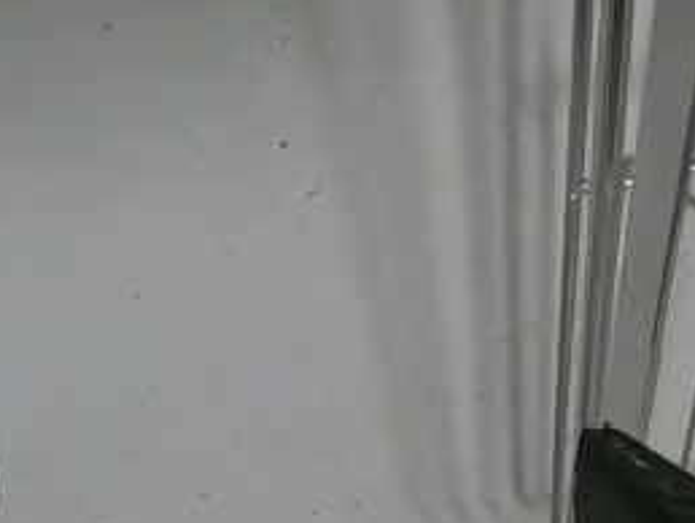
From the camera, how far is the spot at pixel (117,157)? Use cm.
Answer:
~24.6 cm
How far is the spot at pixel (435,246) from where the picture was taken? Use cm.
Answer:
~28.3 cm
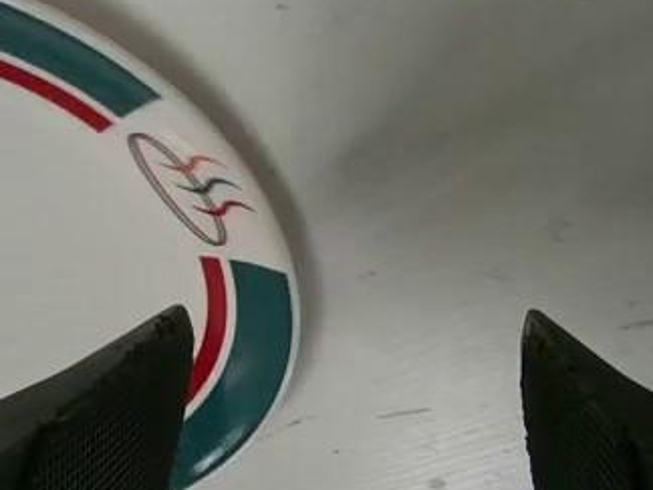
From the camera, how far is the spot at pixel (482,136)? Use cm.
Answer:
~16.2 cm
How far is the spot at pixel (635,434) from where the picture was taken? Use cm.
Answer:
~8.6 cm
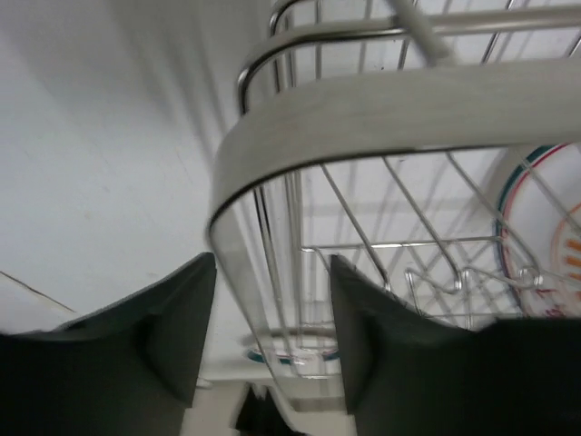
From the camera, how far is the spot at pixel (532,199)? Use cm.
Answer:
~24.8 cm
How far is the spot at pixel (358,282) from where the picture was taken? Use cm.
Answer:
~10.6 cm
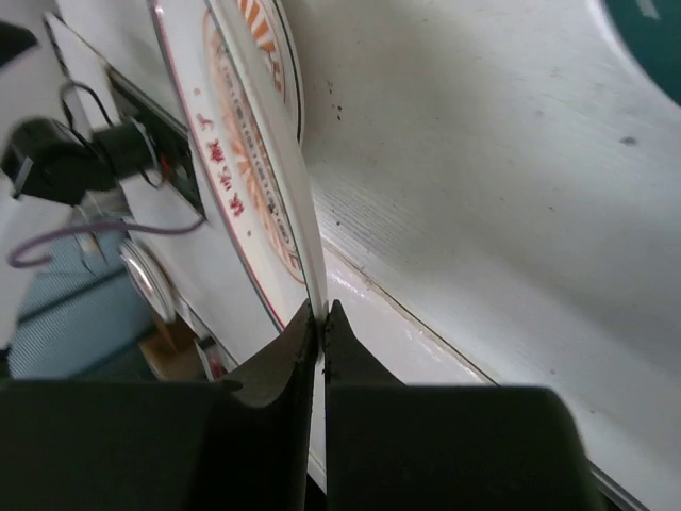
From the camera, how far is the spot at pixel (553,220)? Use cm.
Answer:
~17.6 cm
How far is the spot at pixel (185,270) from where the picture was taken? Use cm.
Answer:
~74.0 cm
